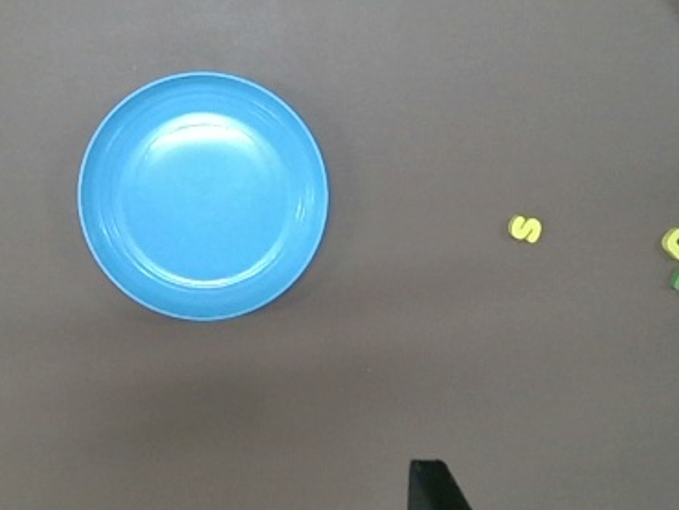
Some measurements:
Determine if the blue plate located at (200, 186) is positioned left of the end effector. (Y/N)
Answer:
Y.
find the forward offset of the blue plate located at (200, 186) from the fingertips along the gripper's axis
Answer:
42.4 cm.
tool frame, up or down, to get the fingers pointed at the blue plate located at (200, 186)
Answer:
Up.
